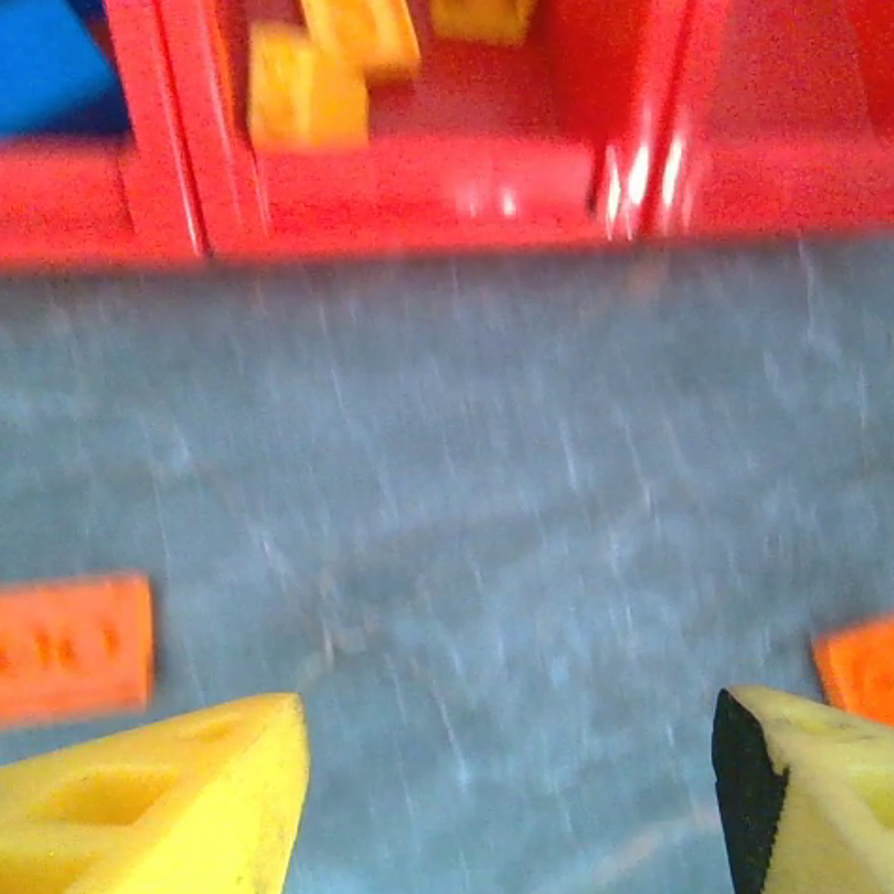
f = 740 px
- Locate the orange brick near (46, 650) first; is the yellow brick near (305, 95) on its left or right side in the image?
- Right
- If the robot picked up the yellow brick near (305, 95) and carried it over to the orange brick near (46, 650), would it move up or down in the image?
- Down
